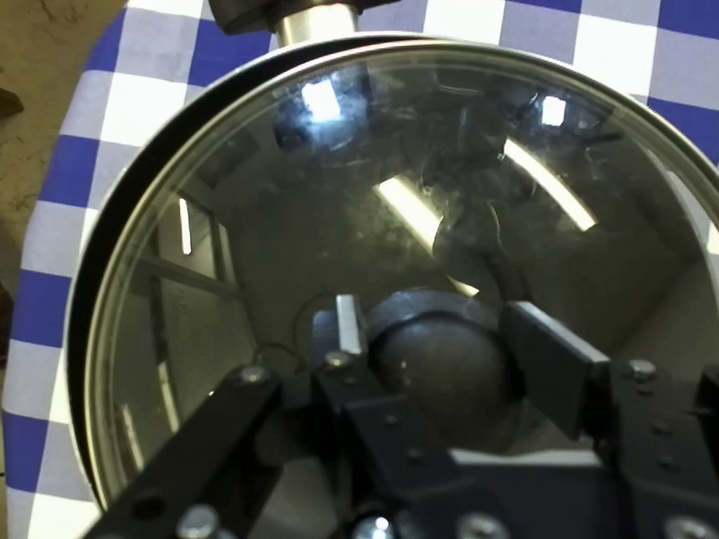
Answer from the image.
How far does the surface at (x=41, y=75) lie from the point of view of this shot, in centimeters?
100.8 cm
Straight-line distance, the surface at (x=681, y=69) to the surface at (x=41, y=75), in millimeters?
1071 mm
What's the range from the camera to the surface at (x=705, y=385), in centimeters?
12.1 cm
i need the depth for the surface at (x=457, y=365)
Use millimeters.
144 mm
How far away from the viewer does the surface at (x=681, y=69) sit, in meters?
0.323 m
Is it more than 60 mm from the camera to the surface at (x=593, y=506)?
yes
